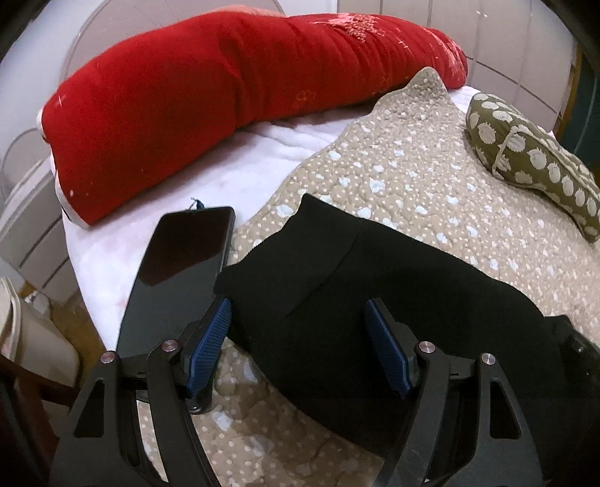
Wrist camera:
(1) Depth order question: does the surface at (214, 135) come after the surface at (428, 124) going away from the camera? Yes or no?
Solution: No
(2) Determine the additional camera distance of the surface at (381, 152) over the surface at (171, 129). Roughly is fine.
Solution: 76 mm
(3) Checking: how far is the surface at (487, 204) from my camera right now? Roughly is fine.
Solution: 211 mm
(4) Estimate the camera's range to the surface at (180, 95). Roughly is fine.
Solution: 160 mm
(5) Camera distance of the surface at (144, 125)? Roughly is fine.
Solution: 152 mm
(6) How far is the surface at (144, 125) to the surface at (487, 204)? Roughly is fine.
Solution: 380 mm
